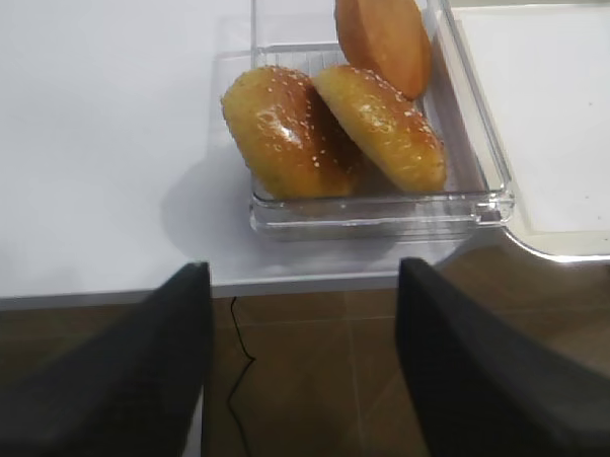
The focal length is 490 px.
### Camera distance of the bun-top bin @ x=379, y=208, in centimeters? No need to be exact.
Roughly 26 centimeters

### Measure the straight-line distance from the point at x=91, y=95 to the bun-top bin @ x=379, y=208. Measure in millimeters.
Roughly 233 millimeters

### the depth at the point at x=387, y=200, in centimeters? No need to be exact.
Roughly 26 centimeters

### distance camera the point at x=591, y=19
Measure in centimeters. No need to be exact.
Roughly 42 centimeters

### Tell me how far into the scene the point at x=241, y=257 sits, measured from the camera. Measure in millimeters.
Roughly 295 millimeters

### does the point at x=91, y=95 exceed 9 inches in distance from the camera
Yep

